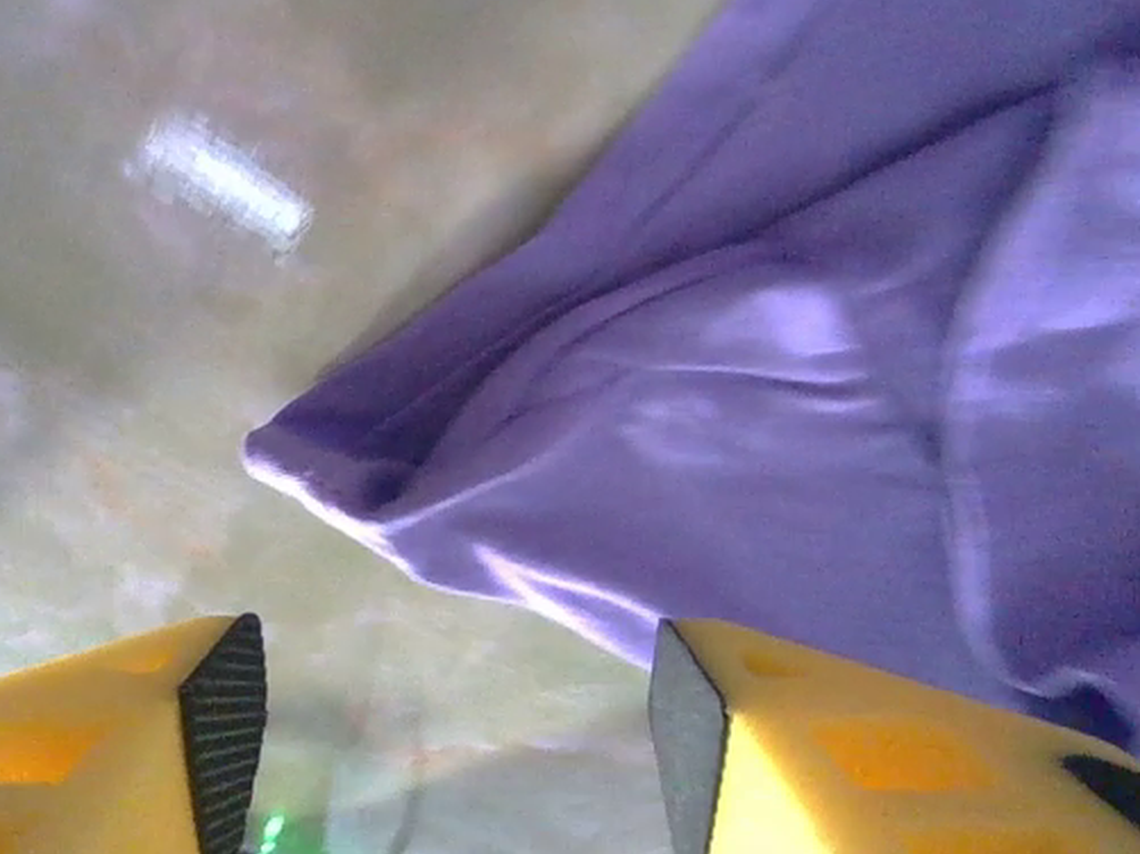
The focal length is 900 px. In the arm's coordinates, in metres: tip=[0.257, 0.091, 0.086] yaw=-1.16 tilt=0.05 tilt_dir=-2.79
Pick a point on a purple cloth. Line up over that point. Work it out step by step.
Purple cloth: at (820, 378)
Where the gripper would land: (460, 258)
Offset right in the picture ≈ 0.068 m
Offset up in the picture ≈ -0.020 m
Picture right, in the arm's axes = (cos(yaw), sin(yaw)) = (cos(-1.16), sin(-1.16)) = (0.399, -0.917)
Picture up, in the arm's axes = (-sin(yaw), cos(yaw)) = (0.917, 0.399)
Move = offset right × picture right + offset up × picture up = 0.068 × (0.399, -0.917) + (-0.020) × (0.917, 0.399) = (0.009, -0.070) m
Goal = tip + move = (0.257, 0.091) + (0.009, -0.070) = (0.266, 0.021) m
Distance to move = √(0.009² + (-0.070)²) = 0.071 m
Lined up already (within 0.02 m)? 0.071 ≥ 0.02, so no
